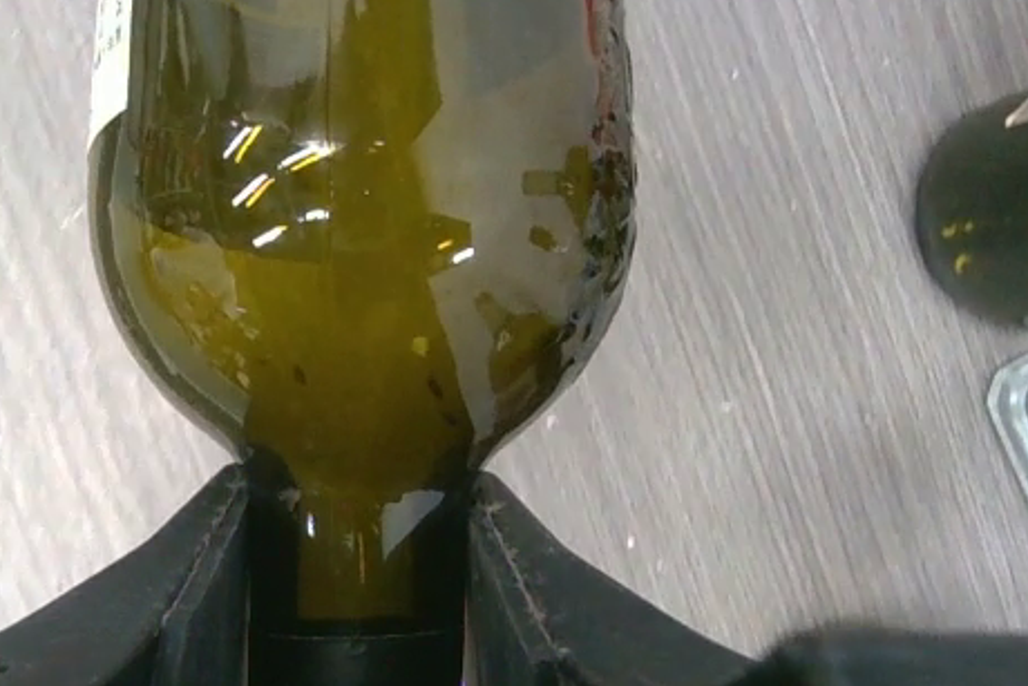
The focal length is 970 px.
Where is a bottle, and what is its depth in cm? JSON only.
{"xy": [363, 175], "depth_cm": 10.8}
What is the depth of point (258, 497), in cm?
12.6
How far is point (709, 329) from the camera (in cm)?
29.8
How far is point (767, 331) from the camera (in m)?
0.299
